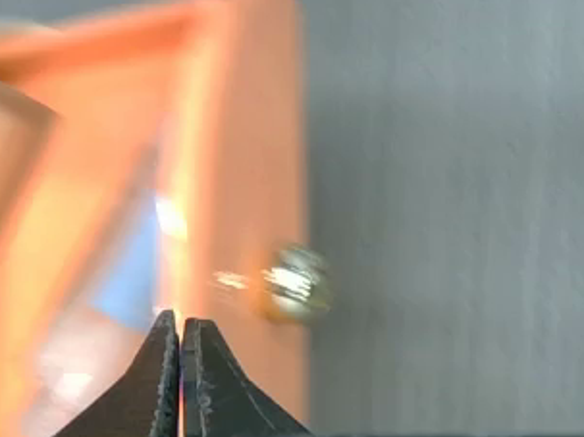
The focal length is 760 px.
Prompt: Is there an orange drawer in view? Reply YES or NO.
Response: YES

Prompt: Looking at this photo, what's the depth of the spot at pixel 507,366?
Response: Approx. 14.8 inches

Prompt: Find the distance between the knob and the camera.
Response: Approx. 8.1 inches

